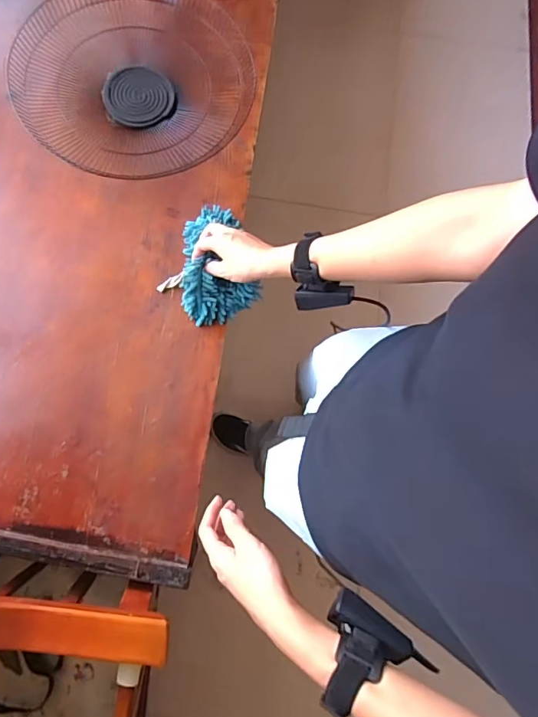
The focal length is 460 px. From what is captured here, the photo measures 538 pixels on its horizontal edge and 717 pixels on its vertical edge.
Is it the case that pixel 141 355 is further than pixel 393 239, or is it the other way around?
pixel 141 355

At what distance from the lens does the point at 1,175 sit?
2.267 ft

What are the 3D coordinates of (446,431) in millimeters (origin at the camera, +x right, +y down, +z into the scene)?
(120, 48, 368)

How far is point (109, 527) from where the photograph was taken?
2.108ft

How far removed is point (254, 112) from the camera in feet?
2.583

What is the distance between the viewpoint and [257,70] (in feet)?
2.636

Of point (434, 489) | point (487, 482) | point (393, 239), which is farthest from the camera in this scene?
point (393, 239)

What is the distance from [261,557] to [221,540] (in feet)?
0.190

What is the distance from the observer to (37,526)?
2.047 ft

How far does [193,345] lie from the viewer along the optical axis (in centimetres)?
70.9

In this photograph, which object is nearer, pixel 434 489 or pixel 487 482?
pixel 487 482

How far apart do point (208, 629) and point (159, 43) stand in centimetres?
152.4

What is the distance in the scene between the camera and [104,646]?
0.522 metres

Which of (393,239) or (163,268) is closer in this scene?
(393,239)

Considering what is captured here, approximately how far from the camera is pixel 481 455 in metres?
0.312

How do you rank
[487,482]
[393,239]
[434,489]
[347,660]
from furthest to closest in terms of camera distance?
[393,239], [347,660], [434,489], [487,482]

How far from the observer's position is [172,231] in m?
0.729

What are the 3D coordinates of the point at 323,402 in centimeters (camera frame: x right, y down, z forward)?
(5.9, 5.0, 61.9)

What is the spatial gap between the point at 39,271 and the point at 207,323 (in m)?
0.284

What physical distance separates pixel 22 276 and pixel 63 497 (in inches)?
13.69

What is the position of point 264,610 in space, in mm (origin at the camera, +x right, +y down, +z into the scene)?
(-13, 230, 458)

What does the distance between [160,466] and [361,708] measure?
375 millimetres

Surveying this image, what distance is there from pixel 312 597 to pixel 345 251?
109.8cm
